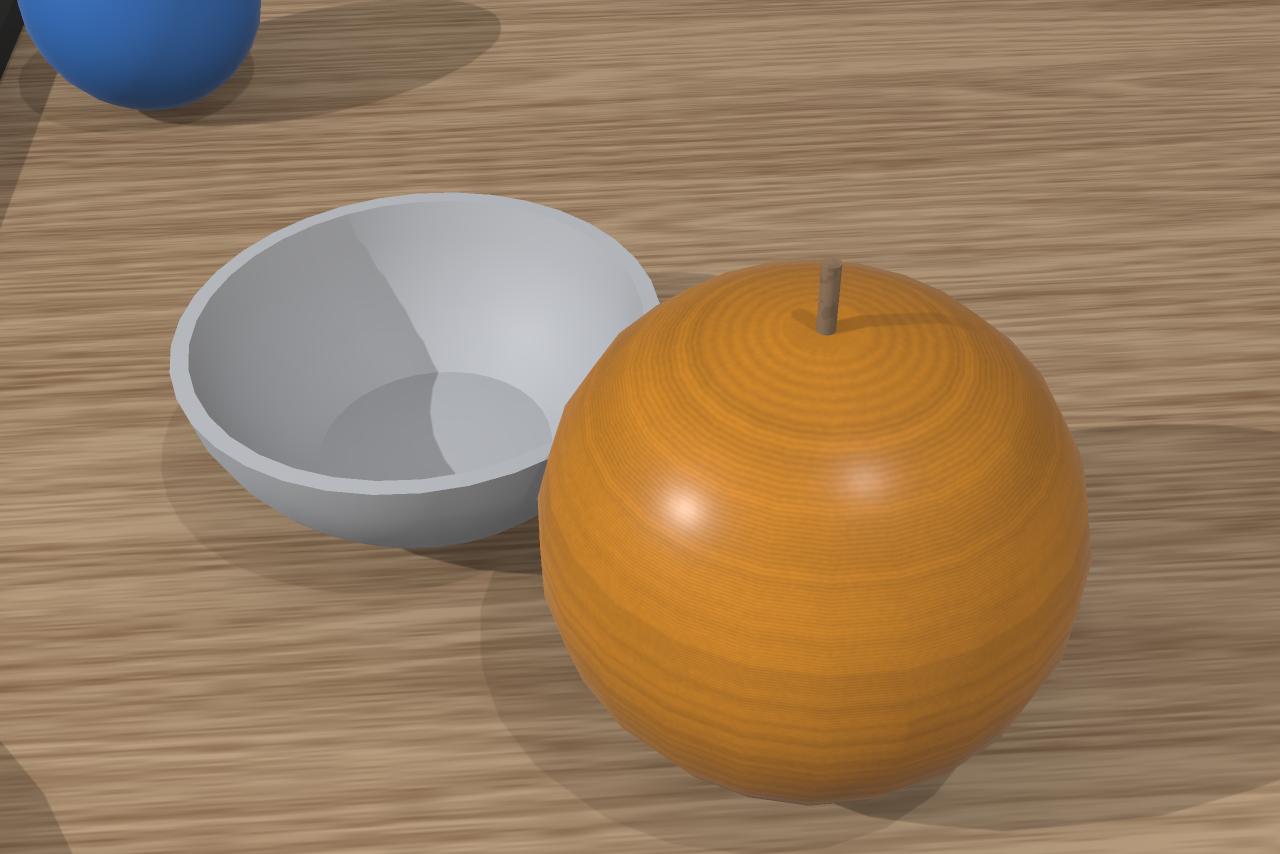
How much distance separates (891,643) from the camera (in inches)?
6.67

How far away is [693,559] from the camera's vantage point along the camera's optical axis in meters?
0.172

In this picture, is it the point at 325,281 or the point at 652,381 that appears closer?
the point at 652,381

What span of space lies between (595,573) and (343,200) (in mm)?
180

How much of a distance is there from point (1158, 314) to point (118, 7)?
23.7 cm

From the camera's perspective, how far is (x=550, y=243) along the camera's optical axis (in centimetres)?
27.4

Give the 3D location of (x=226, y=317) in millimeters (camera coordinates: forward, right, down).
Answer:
(258, -74, -19)

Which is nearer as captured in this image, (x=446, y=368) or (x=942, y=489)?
(x=942, y=489)

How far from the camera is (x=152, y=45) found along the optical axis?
0.335 meters

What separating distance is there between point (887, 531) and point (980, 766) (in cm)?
6.6

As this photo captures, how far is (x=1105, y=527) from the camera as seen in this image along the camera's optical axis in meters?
0.253

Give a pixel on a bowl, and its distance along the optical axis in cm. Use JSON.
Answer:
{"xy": [403, 361], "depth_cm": 28.1}

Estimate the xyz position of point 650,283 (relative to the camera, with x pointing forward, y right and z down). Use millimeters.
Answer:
(255, 2, -25)

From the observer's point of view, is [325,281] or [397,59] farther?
[397,59]

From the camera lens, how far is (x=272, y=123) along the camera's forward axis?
0.362 metres

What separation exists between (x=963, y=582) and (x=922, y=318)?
0.118ft

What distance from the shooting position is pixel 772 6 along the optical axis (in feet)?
1.332

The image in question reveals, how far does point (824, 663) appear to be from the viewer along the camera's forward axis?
17.0 cm
